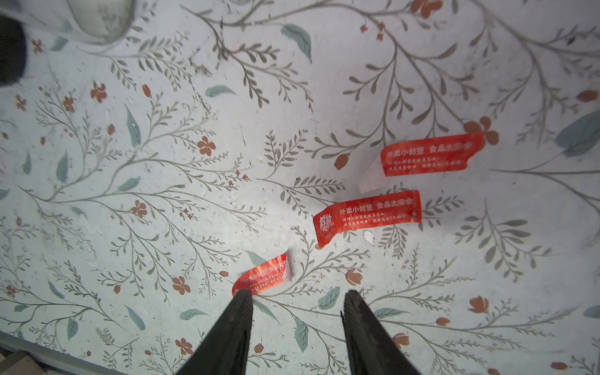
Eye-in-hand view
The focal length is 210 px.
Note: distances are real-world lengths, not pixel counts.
Point (326,281) and point (209,321) sit about 4.7 inches from each other.
Of point (366,22) and point (446,343), the one in front from the camera's view is point (366,22).
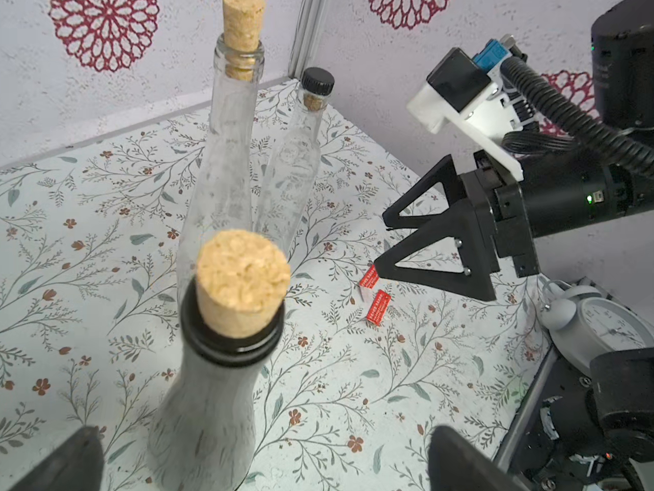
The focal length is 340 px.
Point (409,474) and point (131,440) sit about 11.8 inches from each other.
Of point (139,274) and point (410,307), the one in front from the camera's view is point (139,274).
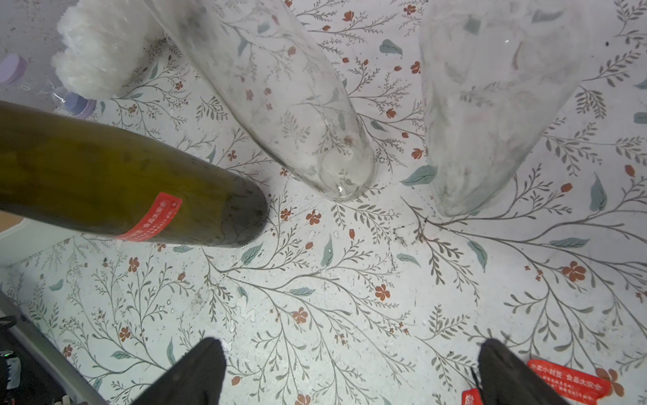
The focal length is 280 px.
Point (394,353) and point (174,346) sit about 10.0 inches from each other.
Of point (330,30) and point (569,149), the one in front from the camera's view is point (569,149).
